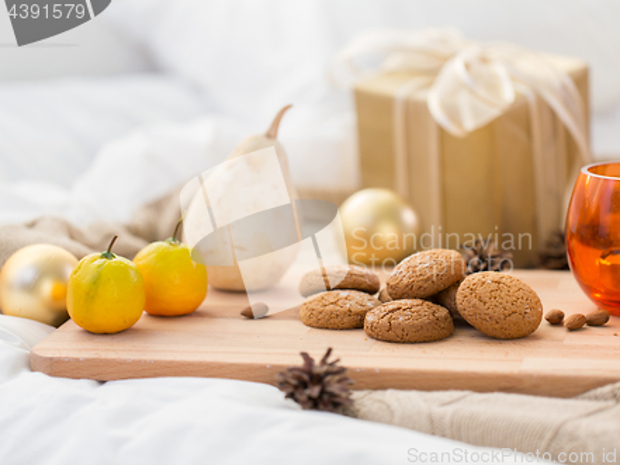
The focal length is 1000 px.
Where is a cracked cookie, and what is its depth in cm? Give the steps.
Position in the image: (408, 322)
Opposite edges: (364, 322), (453, 322)
Apparent size = 453 - 364 = 89 px
Real size: about 4.8 cm
Depth = focal length * real size / apparent size = 1000 * 4.8 / 89 = 53.9 cm
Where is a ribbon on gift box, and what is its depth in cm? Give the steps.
Position in the image: (471, 101)
Opposite edges: (347, 45), (589, 155)
Apparent size = sqrt((589 - 347)^2 + (155 - 45)^2) = 266 px
Real size: about 19.7 cm
Depth = focal length * real size / apparent size = 1000 * 19.7 / 266 = 74.1 cm
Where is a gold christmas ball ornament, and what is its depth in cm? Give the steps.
Position in the image: (378, 226)
Opposite edges: (346, 200), (411, 253)
Apparent size = sqrt((411 - 346)^2 + (253 - 200)^2) = 84 px
Real size: about 6.1 cm
Depth = focal length * real size / apparent size = 1000 * 6.1 / 84 = 72.6 cm
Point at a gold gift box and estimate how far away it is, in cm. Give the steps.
Position in the image: (470, 165)
Opposite edges: (357, 128), (568, 195)
Apparent size = sqrt((568 - 357)^2 + (195 - 128)^2) = 221 px
Real size: about 16.3 cm
Depth = focal length * real size / apparent size = 1000 * 16.3 / 221 = 73.8 cm
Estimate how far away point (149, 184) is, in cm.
78.6
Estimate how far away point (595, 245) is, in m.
0.554
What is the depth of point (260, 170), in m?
0.615
